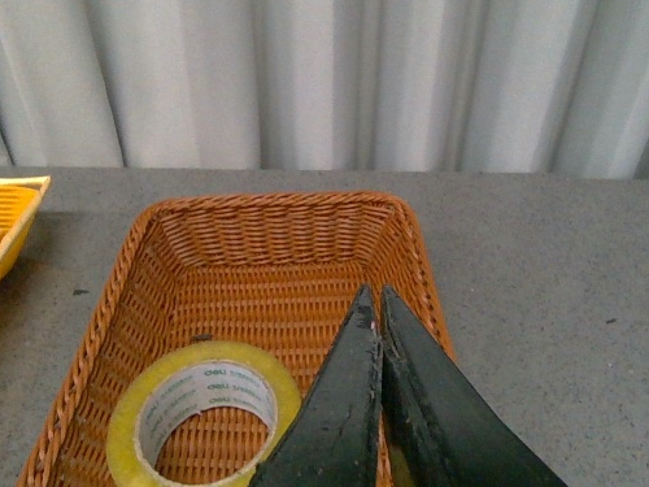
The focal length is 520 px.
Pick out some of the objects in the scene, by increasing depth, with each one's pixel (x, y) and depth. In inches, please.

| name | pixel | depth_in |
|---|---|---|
| yellow tape roll | [186, 382] | 12.9 |
| brown basket | [279, 274] | 18.4 |

